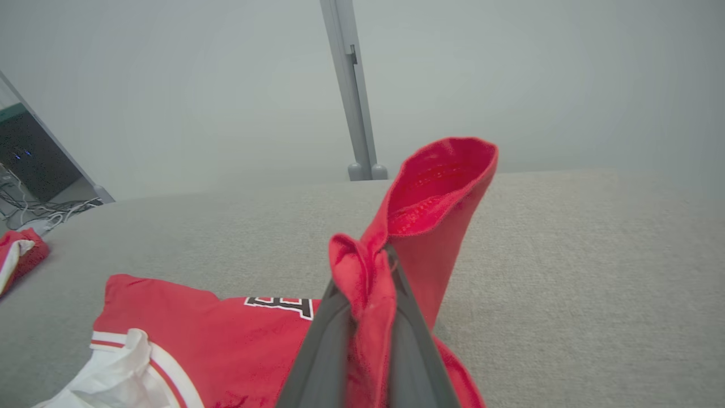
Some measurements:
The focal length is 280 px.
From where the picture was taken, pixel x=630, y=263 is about 24 cm away.
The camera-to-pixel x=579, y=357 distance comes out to 19 cm.
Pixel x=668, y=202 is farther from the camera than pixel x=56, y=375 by 4 cm.
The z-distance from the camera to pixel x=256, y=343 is 22 cm.
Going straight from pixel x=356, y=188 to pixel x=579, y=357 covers 31 cm.
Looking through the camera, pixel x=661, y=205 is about 29 cm away.
